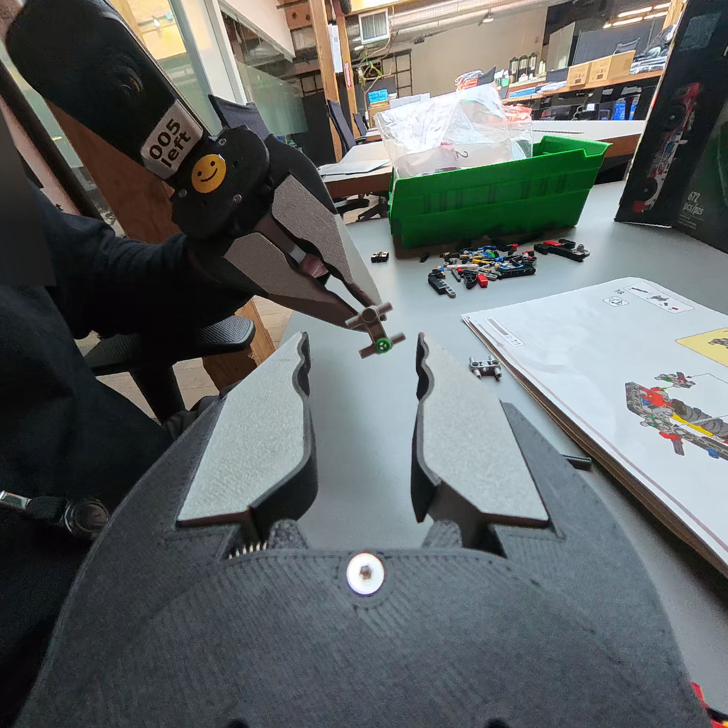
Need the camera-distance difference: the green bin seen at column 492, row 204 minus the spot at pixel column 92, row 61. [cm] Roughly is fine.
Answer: About 33 cm
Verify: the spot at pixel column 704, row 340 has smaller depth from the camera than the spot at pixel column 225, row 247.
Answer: No
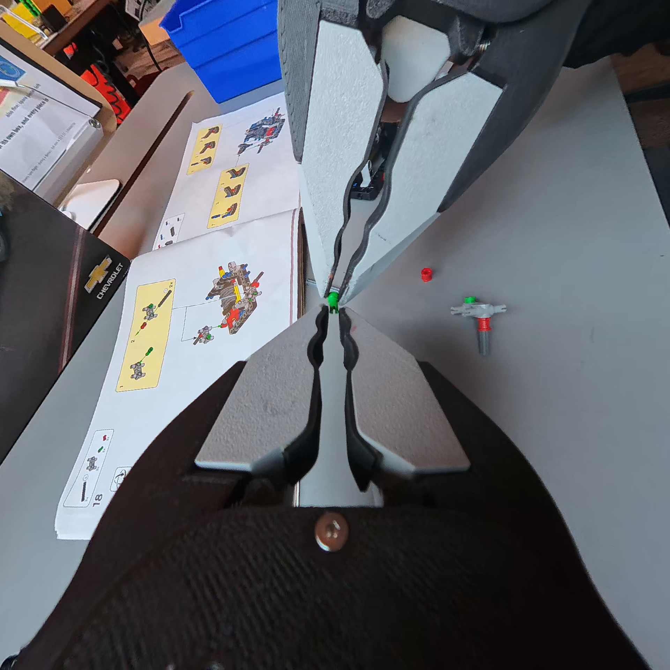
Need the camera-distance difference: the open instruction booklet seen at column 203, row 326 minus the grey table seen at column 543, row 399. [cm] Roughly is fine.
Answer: About 9 cm
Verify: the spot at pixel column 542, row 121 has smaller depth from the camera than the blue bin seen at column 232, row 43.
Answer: Yes
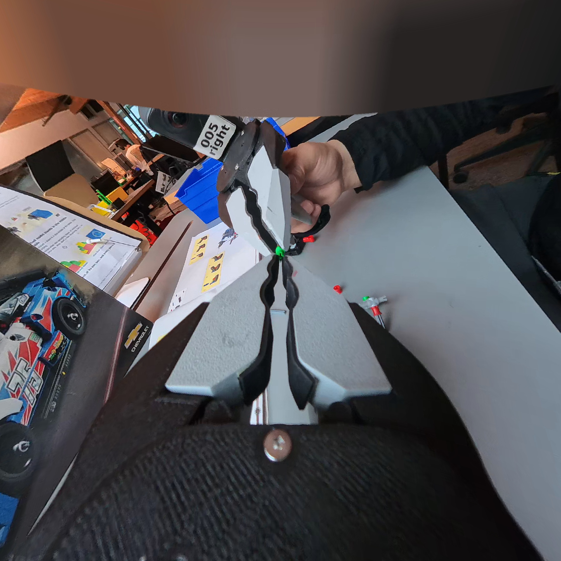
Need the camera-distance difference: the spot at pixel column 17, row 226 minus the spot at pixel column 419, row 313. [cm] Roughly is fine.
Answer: About 24 cm
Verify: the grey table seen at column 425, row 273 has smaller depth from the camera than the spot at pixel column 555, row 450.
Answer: No
